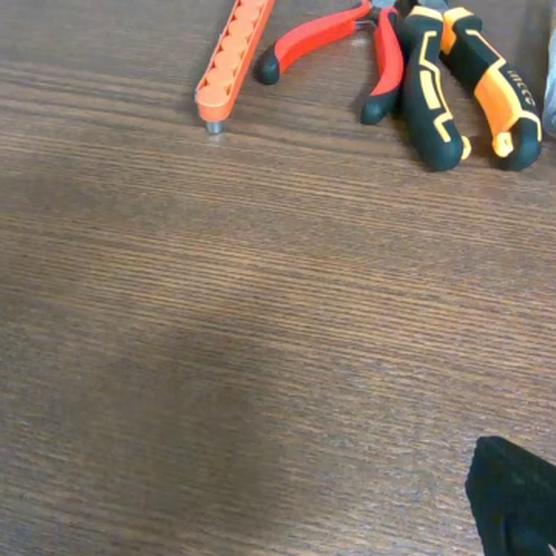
| end effector line-up move for the orange strip at (220,85) | Left: 0.00 meters, up: 0.05 meters. |
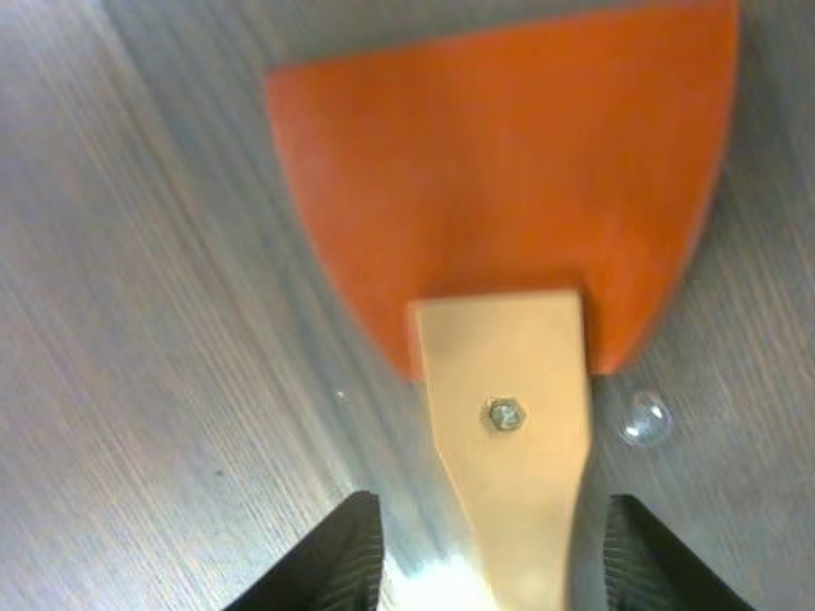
| end effector line-up move for the orange scraper | Right: 0.00 meters, up: 0.05 meters. |
